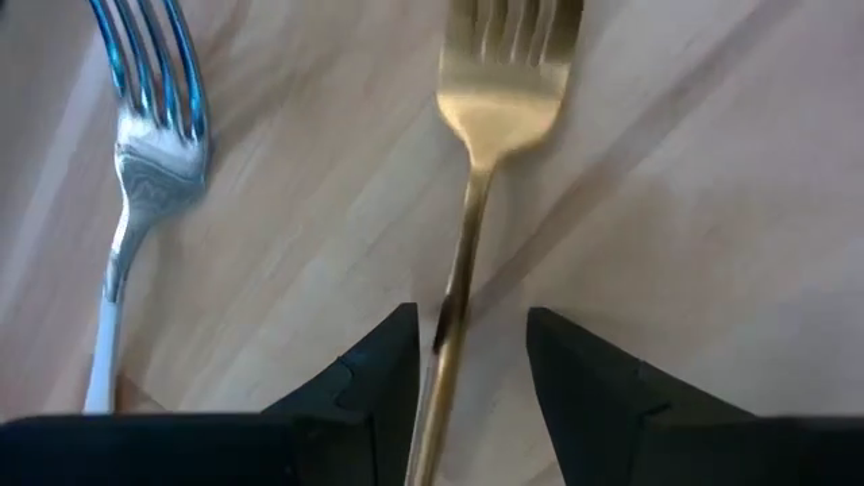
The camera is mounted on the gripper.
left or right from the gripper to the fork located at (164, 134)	left
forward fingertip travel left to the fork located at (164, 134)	0.6 in
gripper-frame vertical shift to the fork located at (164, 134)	up by 1.8 in
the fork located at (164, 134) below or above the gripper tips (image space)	above
